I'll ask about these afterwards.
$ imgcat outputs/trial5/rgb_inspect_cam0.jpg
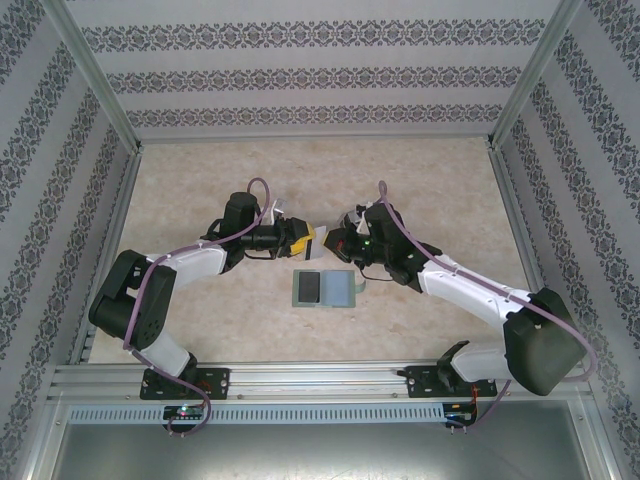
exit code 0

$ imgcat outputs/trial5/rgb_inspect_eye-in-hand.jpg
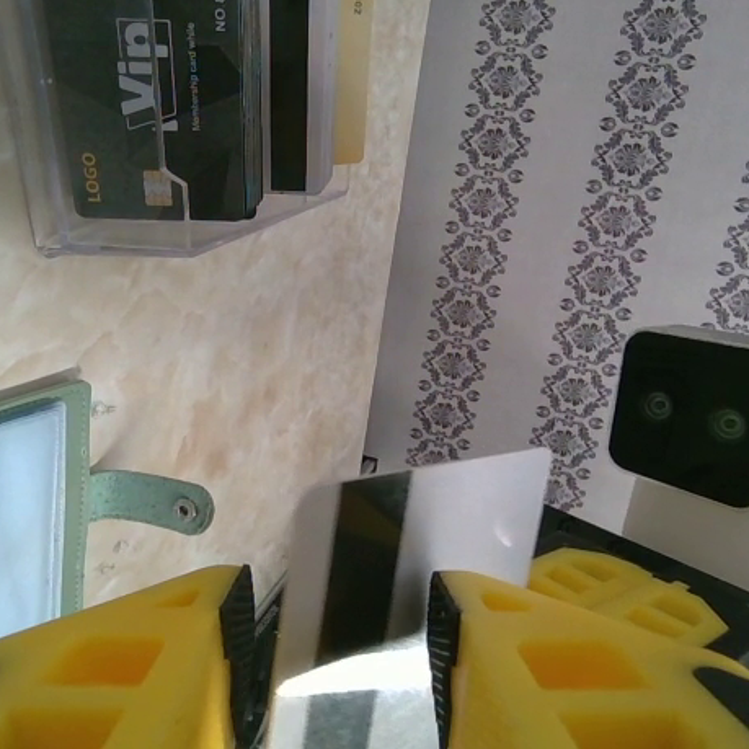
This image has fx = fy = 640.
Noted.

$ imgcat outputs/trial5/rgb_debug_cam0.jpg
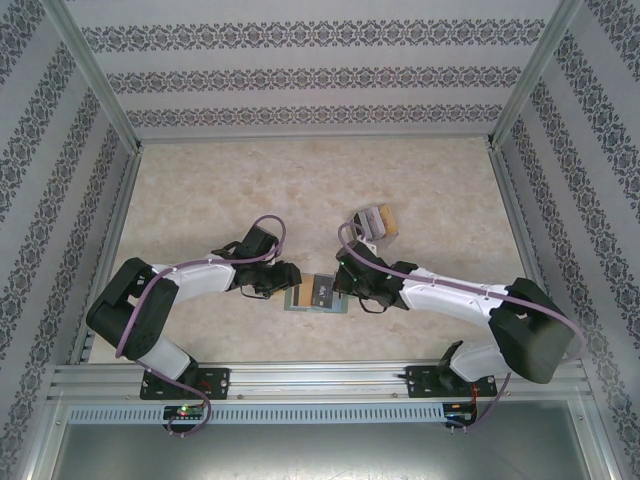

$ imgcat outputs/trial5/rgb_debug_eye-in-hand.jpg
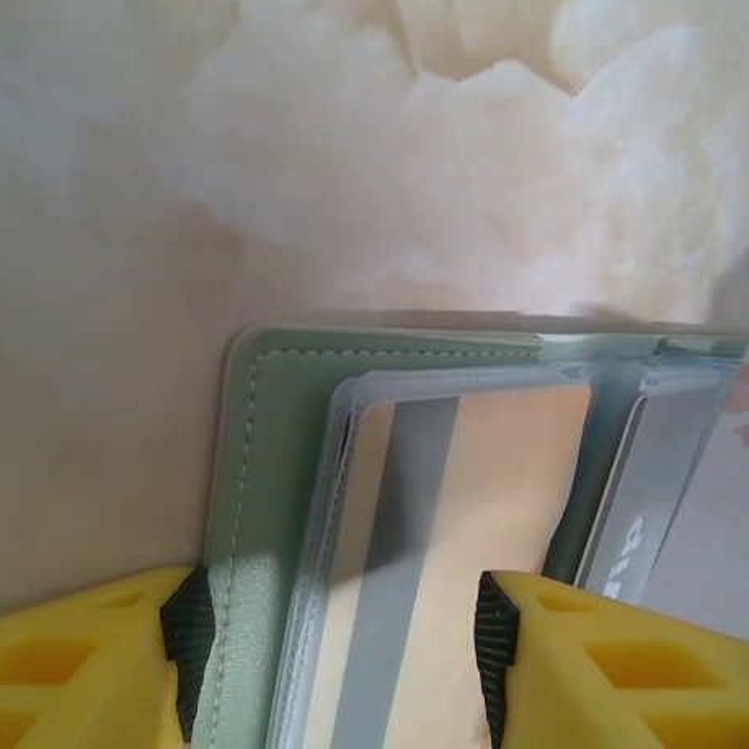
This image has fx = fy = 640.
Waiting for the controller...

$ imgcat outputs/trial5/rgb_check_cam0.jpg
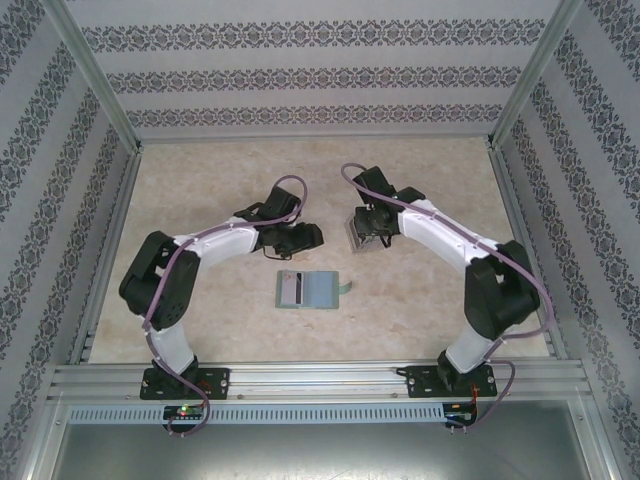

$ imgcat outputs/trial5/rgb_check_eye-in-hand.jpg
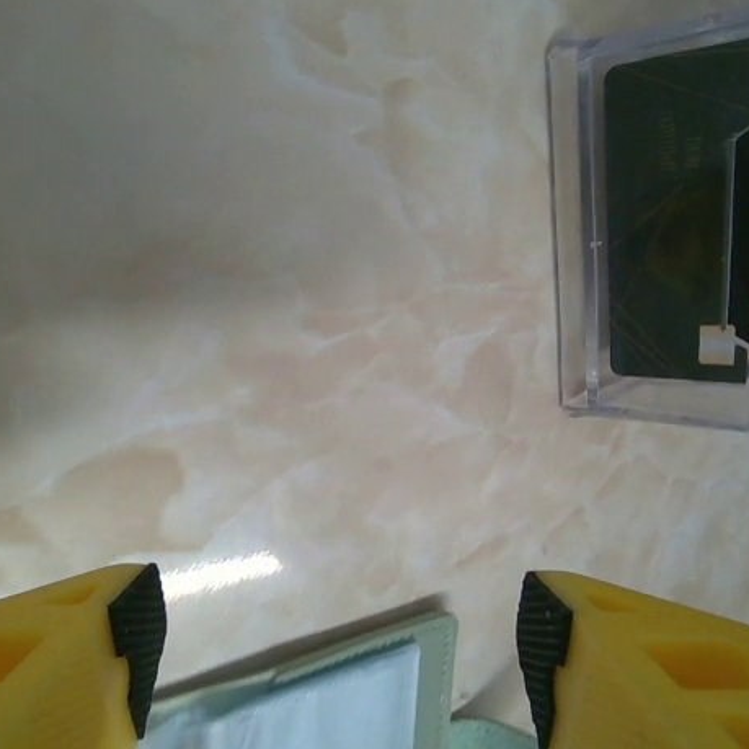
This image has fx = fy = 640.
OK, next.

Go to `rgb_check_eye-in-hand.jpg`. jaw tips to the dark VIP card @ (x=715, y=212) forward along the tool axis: 3.6in
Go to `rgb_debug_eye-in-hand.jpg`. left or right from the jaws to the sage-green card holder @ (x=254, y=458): left
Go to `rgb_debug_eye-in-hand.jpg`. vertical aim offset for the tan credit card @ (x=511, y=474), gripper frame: 0.3in up
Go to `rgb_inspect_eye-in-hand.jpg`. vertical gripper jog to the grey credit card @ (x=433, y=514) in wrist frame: 0.5in up
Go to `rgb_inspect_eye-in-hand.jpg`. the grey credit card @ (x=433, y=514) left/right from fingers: 0.5in right
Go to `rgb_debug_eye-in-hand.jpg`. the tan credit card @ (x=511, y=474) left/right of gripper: right
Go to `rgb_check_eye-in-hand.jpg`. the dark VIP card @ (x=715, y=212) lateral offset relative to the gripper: 3.7in right
